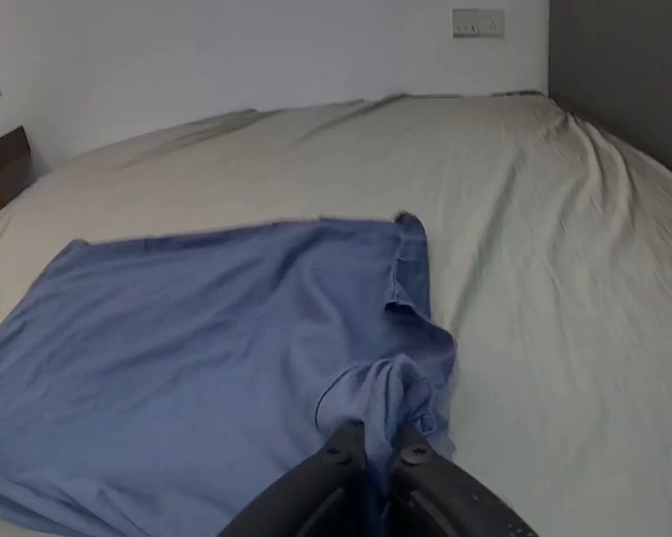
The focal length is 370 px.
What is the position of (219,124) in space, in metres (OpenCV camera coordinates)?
(-0.395, -0.471, 1.155)

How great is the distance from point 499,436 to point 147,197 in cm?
78.1

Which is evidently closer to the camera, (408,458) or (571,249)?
(408,458)

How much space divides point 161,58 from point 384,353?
1.400m

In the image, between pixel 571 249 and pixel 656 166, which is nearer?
pixel 571 249

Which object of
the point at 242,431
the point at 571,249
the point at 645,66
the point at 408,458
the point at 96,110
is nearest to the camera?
the point at 408,458

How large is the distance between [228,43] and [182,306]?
1122 mm

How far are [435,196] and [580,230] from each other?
0.713 ft

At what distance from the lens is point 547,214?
458mm

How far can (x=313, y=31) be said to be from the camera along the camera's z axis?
1.087m

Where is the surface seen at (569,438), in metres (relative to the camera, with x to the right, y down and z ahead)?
(0.165, 0.125, 0.216)

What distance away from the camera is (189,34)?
1110 millimetres

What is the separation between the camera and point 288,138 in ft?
2.985

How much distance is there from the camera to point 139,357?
1.120ft

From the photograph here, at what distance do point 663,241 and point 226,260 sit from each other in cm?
57.1

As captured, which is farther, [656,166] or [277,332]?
[656,166]

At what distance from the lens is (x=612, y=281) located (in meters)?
0.329

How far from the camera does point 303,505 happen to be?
0.068m

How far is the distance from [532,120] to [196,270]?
87.3cm

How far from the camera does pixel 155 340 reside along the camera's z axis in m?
0.357

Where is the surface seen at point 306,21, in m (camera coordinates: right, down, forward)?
(-0.122, -0.814, 1.066)

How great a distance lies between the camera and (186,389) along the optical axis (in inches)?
11.84

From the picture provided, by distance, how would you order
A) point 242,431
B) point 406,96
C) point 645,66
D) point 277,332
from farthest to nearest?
point 406,96
point 645,66
point 277,332
point 242,431
